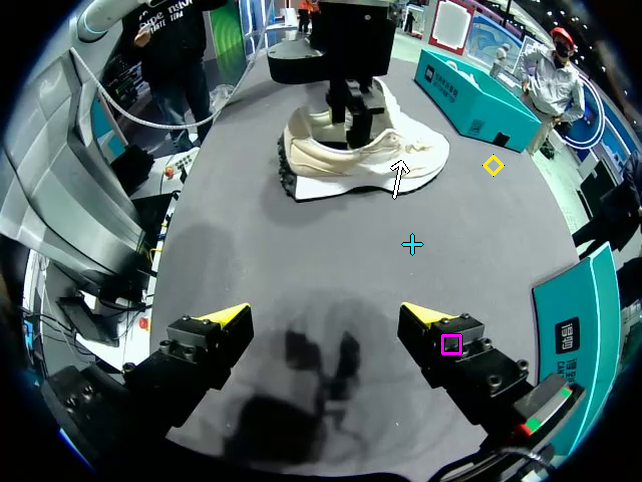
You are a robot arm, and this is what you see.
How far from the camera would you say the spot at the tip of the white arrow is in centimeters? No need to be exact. It's roughly 28cm from the lens.
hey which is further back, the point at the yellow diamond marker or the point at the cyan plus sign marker The point at the yellow diamond marker is the more distant one.
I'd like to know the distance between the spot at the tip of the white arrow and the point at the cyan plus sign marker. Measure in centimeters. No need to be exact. It's about 12cm.
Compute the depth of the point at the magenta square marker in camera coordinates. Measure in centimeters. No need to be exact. Close to 6cm.
